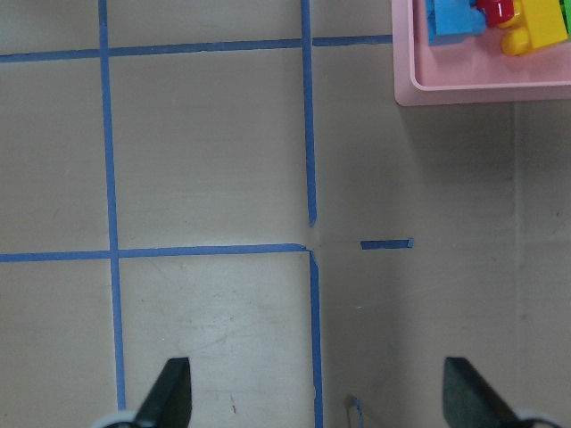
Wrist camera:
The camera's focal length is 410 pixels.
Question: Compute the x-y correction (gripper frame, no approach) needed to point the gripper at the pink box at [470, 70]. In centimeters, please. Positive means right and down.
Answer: 19.6, -18.8

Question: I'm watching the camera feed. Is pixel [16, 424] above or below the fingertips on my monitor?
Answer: below

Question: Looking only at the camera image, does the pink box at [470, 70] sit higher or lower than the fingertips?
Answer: higher

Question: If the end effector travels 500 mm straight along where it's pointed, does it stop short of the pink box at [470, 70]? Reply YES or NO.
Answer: NO

